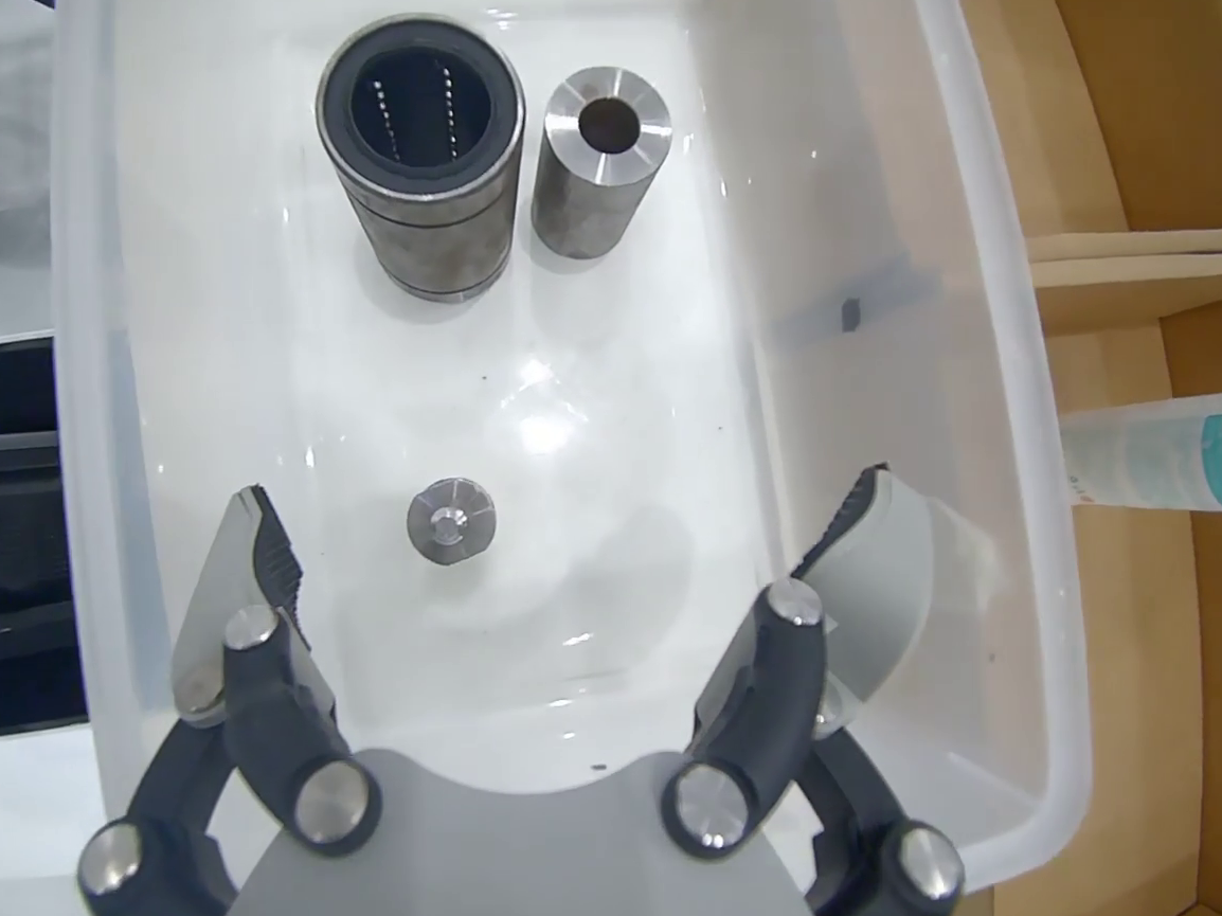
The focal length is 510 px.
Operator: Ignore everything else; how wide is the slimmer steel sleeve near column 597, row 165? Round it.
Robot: ~4 cm
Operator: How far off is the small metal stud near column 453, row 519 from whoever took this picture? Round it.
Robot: ~14 cm
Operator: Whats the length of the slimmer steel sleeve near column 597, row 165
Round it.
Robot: ~6 cm
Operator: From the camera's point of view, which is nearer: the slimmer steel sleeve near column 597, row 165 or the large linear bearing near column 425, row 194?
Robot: the large linear bearing
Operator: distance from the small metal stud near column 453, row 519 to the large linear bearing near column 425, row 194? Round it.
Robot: ~8 cm
